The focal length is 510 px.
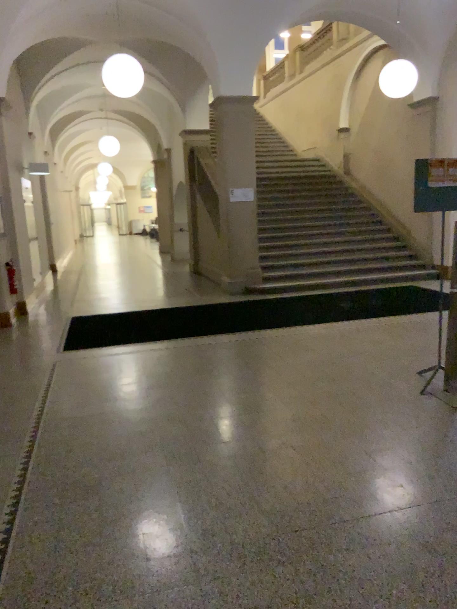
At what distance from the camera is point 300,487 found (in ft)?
9.01

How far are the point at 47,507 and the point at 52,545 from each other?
1.14 ft

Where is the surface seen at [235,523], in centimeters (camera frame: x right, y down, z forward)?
(4, 109, 246)

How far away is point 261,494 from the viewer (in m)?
2.69

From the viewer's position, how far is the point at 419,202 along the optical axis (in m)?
3.88

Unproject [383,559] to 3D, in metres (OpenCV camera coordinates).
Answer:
(0.67, 1.13, 2.19)

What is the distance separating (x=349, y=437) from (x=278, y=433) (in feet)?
1.53

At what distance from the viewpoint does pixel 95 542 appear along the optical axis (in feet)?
7.77

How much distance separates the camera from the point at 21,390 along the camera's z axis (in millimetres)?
4430

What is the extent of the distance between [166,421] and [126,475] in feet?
2.48

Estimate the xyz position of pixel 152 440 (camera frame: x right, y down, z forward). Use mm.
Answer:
(-502, 950, 3389)

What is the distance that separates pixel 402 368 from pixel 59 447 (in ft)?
9.58

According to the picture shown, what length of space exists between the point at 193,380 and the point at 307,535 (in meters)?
2.28

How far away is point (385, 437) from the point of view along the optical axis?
326cm

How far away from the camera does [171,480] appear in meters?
2.88

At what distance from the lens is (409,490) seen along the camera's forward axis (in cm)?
267

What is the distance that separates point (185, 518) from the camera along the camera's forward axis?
2514 millimetres
